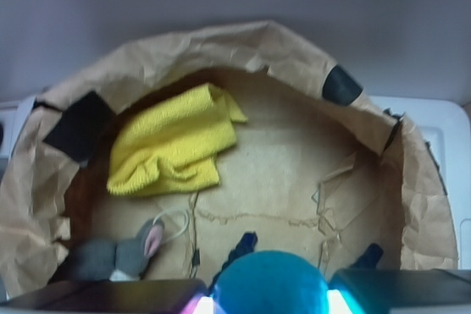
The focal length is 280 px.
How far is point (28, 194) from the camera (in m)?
0.138
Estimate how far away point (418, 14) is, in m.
0.145
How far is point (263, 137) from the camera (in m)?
0.239
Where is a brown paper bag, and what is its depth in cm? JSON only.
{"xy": [330, 177], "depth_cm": 23.6}
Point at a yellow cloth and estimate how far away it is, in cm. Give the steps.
Location: (164, 151)
Edge pixels: (109, 179), (245, 118)
Apparent size = sqrt((245 - 109)**2 + (179 - 118)**2) = 149 px
Real size ~ 11.4 cm
Depth = focal length * real size / apparent size = 280 * 11.4 / 149 = 21.4 cm
